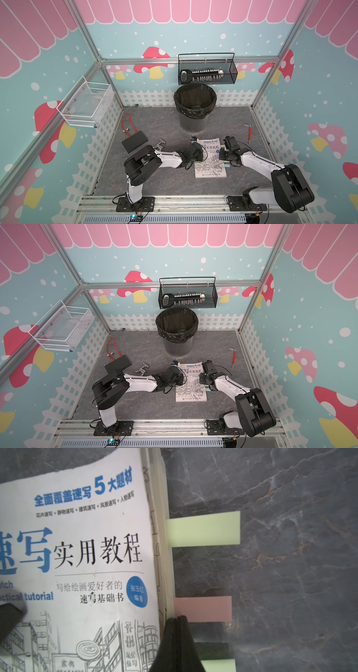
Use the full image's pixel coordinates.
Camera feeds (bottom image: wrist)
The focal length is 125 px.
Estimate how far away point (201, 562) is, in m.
0.107
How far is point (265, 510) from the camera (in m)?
0.099
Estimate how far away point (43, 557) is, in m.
0.111
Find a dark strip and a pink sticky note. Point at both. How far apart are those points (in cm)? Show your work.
Dark strip: pixel (213, 650), depth ~ 10.8 cm
Pink sticky note: pixel (203, 608), depth ~ 10.0 cm
Difference in the image plane ~ 3.8 cm
Depth difference = 10.8 - 10.0 = 0.8 cm
Total distance = sqrt(difference in the image plane**2 + depth difference**2) = sqrt(3.8**2 + 0.8**2) = 3.9 cm
